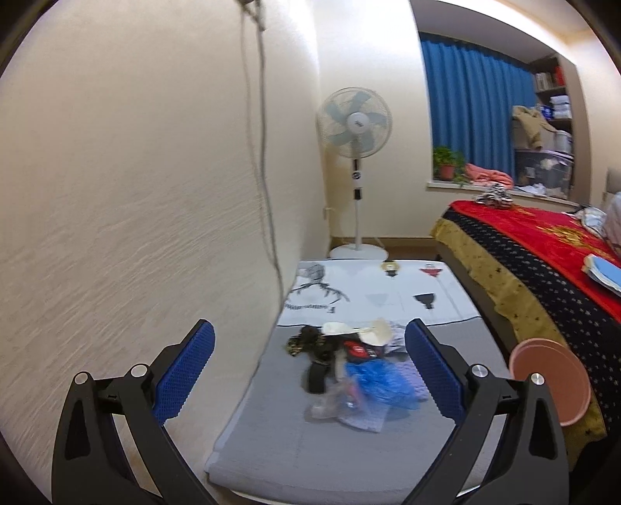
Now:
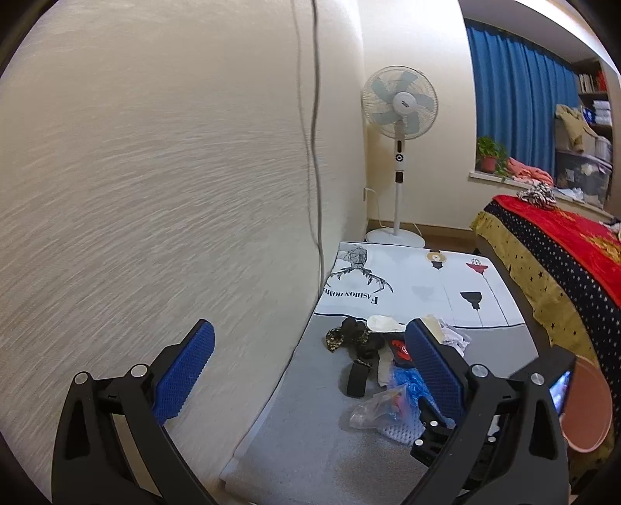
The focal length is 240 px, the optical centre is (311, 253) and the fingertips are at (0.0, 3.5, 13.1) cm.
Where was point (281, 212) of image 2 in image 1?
[236, 238]
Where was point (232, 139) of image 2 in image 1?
[185, 180]
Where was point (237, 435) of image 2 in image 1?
[215, 431]
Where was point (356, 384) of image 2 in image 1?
[316, 382]
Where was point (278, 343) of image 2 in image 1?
[244, 350]
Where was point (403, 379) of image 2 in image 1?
[352, 371]
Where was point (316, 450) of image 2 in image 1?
[286, 440]
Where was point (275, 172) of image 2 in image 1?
[228, 205]
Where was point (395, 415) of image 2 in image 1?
[351, 404]
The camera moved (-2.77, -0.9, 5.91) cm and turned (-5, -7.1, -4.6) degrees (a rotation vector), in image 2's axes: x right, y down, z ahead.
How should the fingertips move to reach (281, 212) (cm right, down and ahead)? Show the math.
In image 1: (236, 238)
Lens distortion: too large to triangulate
Depth by eye ≈ 29.5 cm
Right of the camera ≈ -3.7 cm
Down from the camera ≈ -5.2 cm
From the fingertips = (right, down, depth) - fingertips = (-3.7, -5.2, 29.5) - (0.0, 3.5, 13.1) = (-3.7, -8.7, 16.4) cm
Between the fingers? no
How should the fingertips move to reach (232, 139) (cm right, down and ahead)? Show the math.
In image 1: (185, 180)
Lens distortion: too large to triangulate
Depth by eye ≈ 18.0 cm
Right of the camera ≈ -6.7 cm
Down from the camera ≈ -9.8 cm
From the fingertips = (right, down, depth) - fingertips = (-6.7, -9.8, 18.0) - (0.0, 3.5, 13.1) = (-6.7, -13.3, 4.9) cm
Between the fingers? no
